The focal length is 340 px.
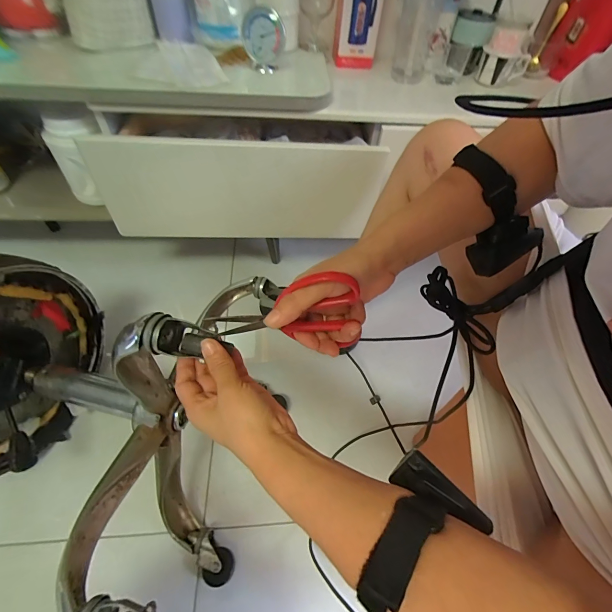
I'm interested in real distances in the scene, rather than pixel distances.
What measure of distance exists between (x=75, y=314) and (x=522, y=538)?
0.718 metres

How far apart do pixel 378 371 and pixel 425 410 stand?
0.400 feet

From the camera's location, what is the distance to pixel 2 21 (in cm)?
62.1

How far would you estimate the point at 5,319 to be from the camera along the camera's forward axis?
1.694 ft

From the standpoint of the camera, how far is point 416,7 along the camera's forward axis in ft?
2.147

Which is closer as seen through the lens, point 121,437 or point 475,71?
point 121,437

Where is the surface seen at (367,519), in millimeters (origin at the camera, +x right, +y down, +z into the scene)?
(38, 129, 207)

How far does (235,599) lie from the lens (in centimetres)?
52.4

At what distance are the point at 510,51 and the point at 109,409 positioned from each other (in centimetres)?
102.1

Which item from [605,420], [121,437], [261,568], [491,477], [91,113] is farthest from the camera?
[121,437]

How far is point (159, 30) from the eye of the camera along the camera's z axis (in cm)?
68.6

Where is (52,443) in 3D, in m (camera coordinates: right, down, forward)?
(-0.449, 0.243, 0.623)

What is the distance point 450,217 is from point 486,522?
234mm

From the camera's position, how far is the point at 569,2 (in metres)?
0.734

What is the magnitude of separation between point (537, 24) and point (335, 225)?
0.703 meters

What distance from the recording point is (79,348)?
0.642m

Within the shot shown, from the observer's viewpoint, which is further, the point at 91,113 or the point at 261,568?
the point at 91,113

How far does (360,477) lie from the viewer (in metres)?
0.239

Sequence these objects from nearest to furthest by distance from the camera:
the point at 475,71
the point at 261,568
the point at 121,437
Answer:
the point at 261,568
the point at 121,437
the point at 475,71

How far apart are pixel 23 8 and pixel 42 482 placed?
2.753 ft

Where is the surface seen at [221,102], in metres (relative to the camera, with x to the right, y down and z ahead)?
(-0.146, -0.356, 0.582)

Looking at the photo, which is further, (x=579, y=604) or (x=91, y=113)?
(x=91, y=113)

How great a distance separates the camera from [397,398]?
28.16 inches
